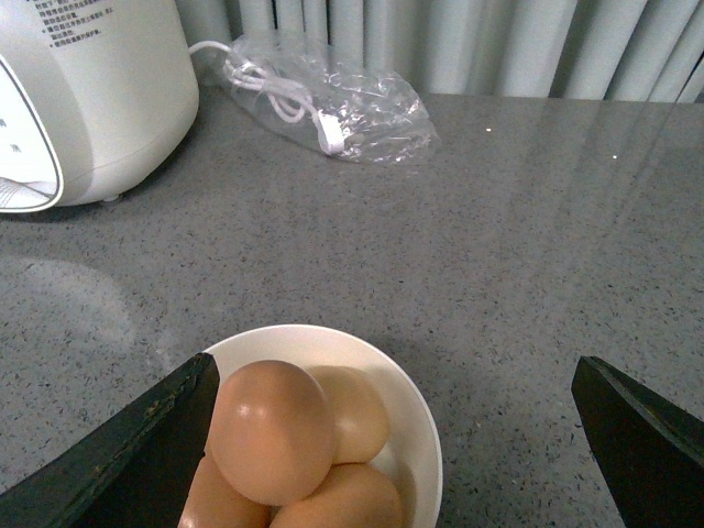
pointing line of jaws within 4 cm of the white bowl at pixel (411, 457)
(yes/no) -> No
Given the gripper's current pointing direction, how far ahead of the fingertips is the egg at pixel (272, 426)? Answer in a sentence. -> Along the tool axis, the egg at pixel (272, 426) sits beyond the tool tip by 1.5 cm.
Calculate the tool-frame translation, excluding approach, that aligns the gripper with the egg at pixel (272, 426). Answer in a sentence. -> In the gripper's frame, pointing the fingers straight at the egg at pixel (272, 426) calls for a shift of 3.2 cm left and 3.7 cm down.
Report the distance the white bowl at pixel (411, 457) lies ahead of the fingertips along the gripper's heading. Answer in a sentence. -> The axial distance from the jaws to the white bowl at pixel (411, 457) is 3.8 cm.
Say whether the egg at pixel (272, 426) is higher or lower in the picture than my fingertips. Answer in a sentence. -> In the picture, the egg at pixel (272, 426) appears lower than the fingertips.
